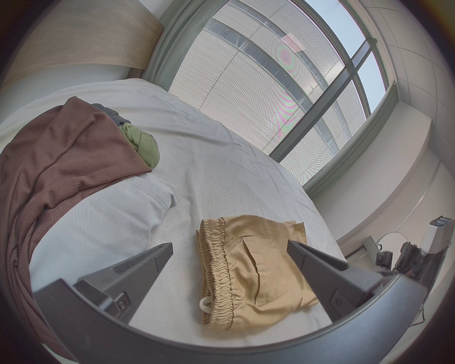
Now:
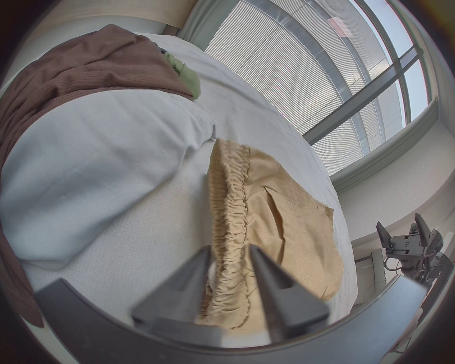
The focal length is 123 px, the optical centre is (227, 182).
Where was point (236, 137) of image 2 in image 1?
[195, 193]
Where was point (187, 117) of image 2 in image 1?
[147, 201]
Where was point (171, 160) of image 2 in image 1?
[142, 240]
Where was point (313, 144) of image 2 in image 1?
[283, 159]
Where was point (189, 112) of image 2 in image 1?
[148, 195]
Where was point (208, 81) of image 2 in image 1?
[169, 134]
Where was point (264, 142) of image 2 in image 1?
[224, 186]
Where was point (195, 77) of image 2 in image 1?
[152, 146]
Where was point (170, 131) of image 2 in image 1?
[136, 220]
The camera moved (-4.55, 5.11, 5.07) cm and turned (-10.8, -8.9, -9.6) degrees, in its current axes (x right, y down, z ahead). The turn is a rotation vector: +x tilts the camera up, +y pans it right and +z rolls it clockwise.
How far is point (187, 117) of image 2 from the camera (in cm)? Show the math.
Same point in image 1: (147, 201)
Lens distortion: too large to triangulate
Estimated depth ≈ 12.2 cm
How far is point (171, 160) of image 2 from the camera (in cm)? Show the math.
Same point in image 1: (142, 240)
Lens distortion: too large to triangulate
Estimated depth ≈ 10.7 cm
